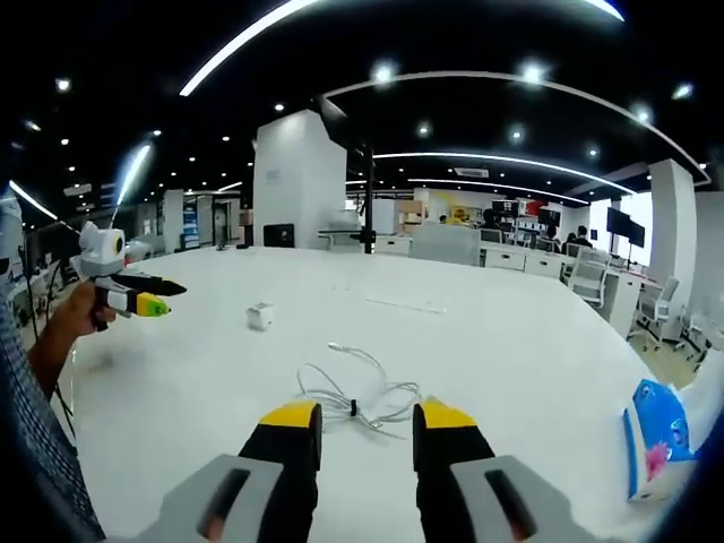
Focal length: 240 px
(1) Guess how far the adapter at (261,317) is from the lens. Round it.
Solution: Approximately 36 cm.
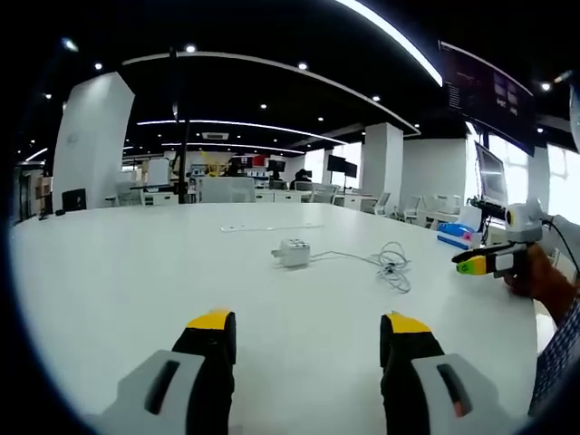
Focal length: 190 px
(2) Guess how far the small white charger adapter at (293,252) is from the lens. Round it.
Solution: Approximately 28 cm.
